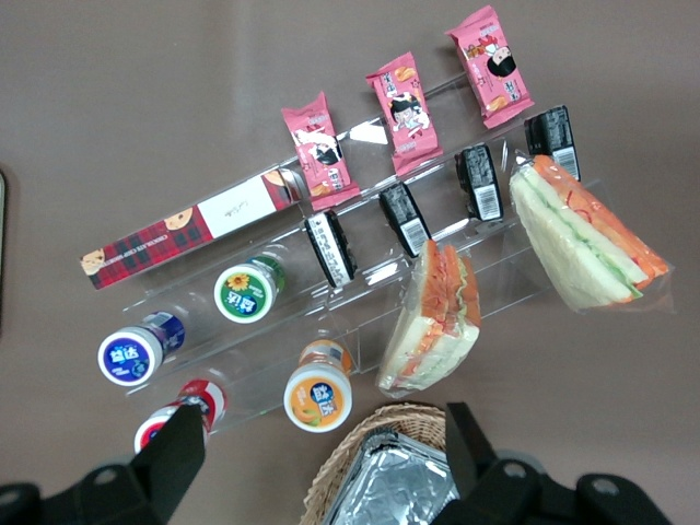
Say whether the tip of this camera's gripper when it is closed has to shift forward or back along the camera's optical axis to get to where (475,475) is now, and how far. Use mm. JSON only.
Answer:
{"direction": "back", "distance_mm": 50}

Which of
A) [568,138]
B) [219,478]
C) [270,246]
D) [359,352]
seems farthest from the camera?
[219,478]

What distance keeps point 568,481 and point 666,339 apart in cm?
24.1

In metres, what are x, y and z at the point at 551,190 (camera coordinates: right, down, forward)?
(0.169, -0.062, 0.360)

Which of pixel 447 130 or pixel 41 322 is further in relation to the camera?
pixel 41 322

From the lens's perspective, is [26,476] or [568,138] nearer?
[568,138]

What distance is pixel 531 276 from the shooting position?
1.814 feet

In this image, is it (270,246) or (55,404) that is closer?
(270,246)

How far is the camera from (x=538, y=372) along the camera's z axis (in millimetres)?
574

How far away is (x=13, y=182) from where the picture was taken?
55.1 centimetres

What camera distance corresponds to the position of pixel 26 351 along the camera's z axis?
581mm

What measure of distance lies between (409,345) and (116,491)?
26.3 centimetres

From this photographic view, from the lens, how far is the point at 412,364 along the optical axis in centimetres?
35.8

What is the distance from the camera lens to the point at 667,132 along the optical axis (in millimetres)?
530

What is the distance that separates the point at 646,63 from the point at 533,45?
0.144m

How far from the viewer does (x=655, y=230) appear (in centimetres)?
54.6

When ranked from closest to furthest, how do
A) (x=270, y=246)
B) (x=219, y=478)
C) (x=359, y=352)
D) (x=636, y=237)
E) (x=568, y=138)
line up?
(x=636, y=237)
(x=568, y=138)
(x=270, y=246)
(x=359, y=352)
(x=219, y=478)

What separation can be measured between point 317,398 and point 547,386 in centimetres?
38.3

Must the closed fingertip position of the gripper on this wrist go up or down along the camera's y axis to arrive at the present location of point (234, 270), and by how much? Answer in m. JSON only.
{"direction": "up", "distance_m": 0.046}

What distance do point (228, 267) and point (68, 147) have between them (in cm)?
26.4

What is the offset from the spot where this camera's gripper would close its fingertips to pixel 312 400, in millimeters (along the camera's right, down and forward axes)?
(-25, 58, 184)

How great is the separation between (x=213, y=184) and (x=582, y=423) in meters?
0.599

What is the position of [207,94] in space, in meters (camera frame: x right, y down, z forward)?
(-0.187, -0.214, 0.532)

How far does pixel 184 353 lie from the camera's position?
56.3 cm

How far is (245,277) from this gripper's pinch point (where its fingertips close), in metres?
0.255

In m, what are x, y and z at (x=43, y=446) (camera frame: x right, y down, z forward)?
(-0.448, 0.264, 0.600)

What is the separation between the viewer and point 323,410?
340mm
